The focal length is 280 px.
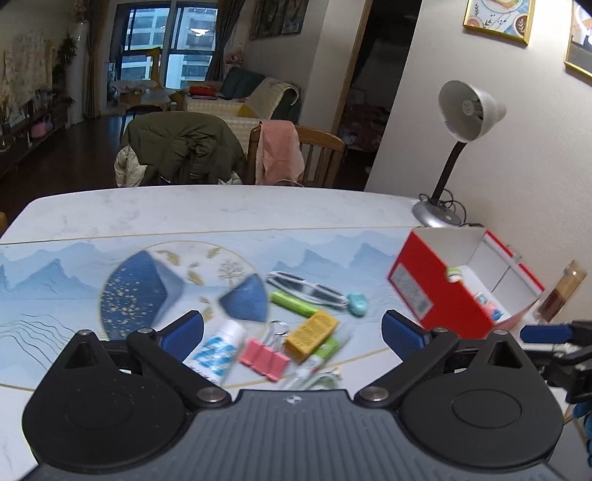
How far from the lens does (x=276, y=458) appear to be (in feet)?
0.134

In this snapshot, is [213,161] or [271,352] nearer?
[271,352]

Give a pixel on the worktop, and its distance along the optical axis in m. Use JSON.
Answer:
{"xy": [222, 211], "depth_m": 0.549}

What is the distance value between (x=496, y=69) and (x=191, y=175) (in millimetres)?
1355

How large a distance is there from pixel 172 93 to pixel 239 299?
4.043 m

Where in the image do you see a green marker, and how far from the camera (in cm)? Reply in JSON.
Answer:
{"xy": [292, 302], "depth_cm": 38.0}

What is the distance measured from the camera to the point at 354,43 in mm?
1723

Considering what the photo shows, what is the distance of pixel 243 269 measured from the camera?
432 mm

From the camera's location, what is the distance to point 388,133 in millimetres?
1194

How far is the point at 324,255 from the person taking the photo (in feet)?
1.658

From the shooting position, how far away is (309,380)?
0.291 meters

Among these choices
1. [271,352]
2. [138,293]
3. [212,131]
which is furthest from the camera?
[212,131]

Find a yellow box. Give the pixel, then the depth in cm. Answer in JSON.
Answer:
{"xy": [311, 335], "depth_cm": 32.2}

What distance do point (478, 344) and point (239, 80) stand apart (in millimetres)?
3766

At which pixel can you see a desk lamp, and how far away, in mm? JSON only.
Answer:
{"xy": [465, 121], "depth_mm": 496}

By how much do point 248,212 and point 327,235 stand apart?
0.554 feet

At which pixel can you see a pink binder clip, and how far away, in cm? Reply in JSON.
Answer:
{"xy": [263, 360], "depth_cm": 29.8}

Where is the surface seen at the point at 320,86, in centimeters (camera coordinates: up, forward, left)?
(125.4, 190.6, -20.7)

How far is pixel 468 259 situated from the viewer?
577 mm

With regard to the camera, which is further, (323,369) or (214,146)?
(214,146)

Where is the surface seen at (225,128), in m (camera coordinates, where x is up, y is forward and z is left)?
(0.521, 1.121, 0.299)

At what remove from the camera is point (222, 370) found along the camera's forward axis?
0.270 meters
